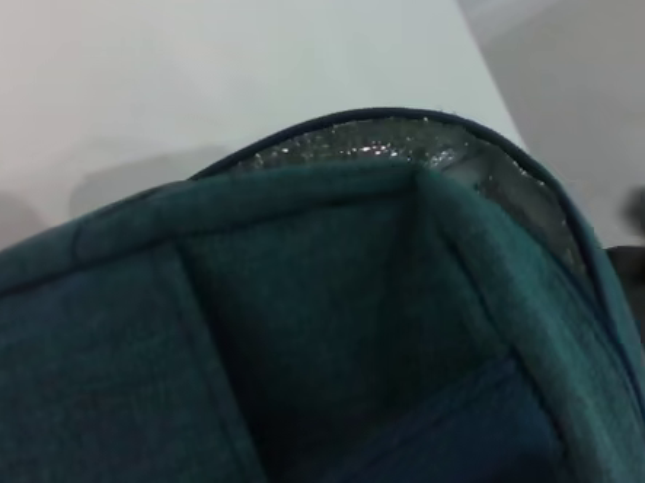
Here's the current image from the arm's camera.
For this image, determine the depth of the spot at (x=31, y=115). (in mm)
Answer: 359
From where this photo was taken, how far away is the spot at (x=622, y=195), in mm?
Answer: 1624
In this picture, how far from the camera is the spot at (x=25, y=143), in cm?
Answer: 35.1
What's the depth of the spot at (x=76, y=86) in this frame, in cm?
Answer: 38.5
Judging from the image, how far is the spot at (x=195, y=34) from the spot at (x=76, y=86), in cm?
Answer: 10.4
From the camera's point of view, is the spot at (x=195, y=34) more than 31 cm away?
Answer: Yes
